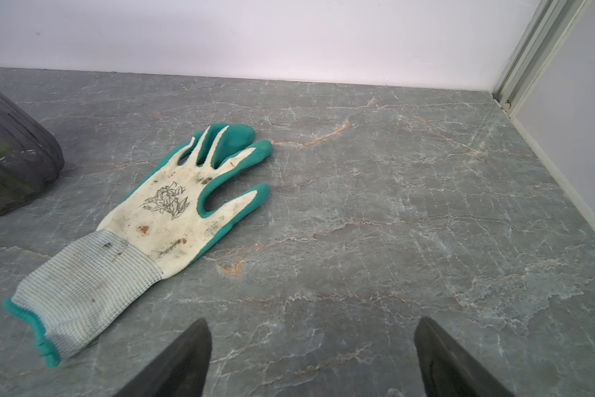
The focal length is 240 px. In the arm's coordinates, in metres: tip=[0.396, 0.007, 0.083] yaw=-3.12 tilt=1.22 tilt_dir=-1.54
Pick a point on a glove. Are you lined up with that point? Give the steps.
Glove: at (160, 229)
Going straight down, the gripper lands at: (314, 372)
Offset right in the picture ≈ -0.122 m
Offset up in the picture ≈ 0.085 m
Picture right, in the arm's axes = (cos(yaw), sin(yaw)) = (cos(-3.12), sin(-3.12)) = (-1.000, -0.022)
Picture up, in the arm's axes = (-sin(yaw), cos(yaw)) = (0.022, -1.000)
Move = offset right × picture right + offset up × picture up = -0.122 × (-1.000, -0.022) + 0.085 × (0.022, -1.000) = (0.124, -0.082) m
New position = tip + move = (0.396, 0.007) + (0.124, -0.082) = (0.520, -0.075) m
Length of the move = √(0.124² + (-0.082)²) = 0.149 m
Lined up (within 0.02 m)? 0.149 ≥ 0.02, so no
